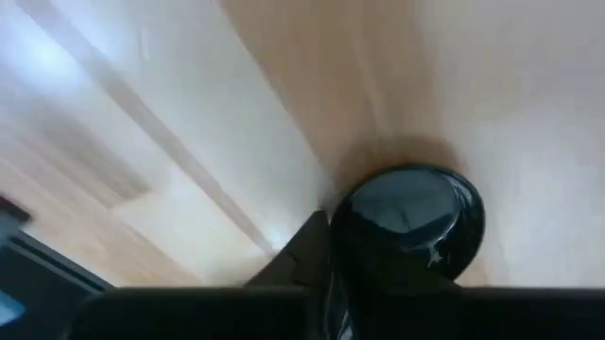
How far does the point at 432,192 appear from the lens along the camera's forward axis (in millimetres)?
106

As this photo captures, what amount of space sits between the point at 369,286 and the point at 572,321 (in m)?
0.040

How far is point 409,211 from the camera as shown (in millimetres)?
109

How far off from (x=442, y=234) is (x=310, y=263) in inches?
2.66

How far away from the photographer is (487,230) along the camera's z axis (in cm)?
11.5

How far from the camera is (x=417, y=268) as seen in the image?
0.216 feet

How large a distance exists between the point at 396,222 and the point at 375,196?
0.046ft

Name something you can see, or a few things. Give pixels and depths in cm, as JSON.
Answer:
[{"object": "glossy black mini shaped plate", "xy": [408, 219], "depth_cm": 11.1}]

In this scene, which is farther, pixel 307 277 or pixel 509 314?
pixel 307 277

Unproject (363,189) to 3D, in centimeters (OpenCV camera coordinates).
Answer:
(2.1, 0.6, 10.6)

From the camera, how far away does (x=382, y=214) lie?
4.32 inches

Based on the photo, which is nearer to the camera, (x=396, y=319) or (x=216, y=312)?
(x=216, y=312)

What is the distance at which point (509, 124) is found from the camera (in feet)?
0.288

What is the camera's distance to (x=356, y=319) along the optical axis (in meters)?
0.083

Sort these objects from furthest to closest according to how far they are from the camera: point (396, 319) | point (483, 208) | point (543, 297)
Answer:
1. point (483, 208)
2. point (396, 319)
3. point (543, 297)

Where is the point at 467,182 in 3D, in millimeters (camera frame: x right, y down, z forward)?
(56, 4, 103)

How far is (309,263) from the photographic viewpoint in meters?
0.068

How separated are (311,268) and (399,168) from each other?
0.168 feet
